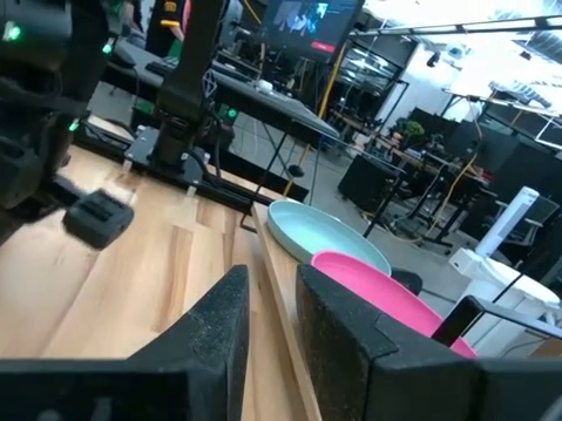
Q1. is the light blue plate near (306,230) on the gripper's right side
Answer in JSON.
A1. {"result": true}

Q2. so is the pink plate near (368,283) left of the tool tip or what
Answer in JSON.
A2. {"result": false}

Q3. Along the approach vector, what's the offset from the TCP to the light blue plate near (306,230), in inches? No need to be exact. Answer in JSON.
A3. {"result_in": 16}

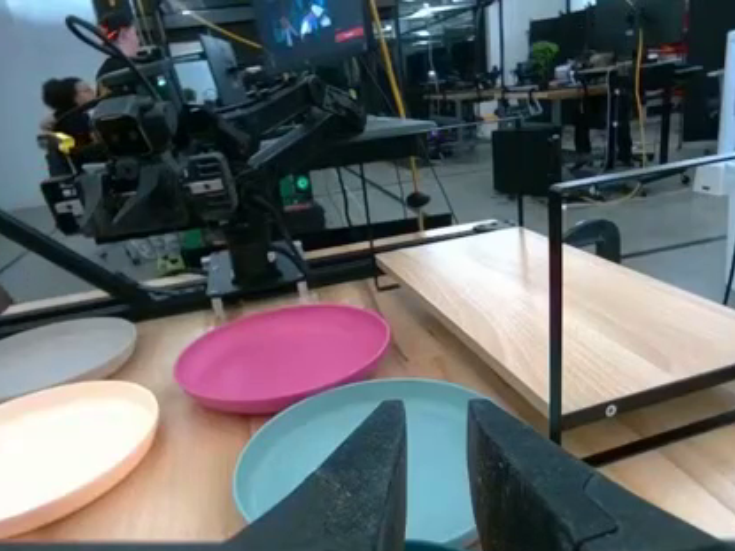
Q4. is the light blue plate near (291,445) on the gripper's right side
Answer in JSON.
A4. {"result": false}

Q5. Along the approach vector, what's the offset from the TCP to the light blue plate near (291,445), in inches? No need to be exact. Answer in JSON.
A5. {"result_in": 11}

